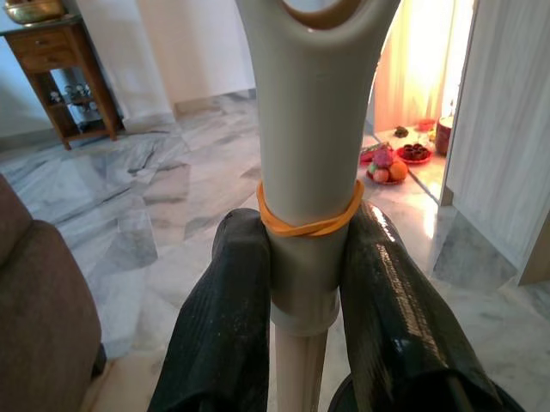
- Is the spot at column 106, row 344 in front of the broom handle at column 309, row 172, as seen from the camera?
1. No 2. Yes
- 1
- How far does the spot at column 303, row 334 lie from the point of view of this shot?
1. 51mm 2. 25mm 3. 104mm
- 3
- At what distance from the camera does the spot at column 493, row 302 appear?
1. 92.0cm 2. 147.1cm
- 1
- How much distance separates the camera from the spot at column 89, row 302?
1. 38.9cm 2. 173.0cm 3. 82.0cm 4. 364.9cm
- 3
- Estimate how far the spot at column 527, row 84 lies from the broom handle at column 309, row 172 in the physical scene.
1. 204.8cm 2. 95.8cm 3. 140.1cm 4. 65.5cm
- 2
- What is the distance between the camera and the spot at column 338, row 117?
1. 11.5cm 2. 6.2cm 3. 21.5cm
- 2
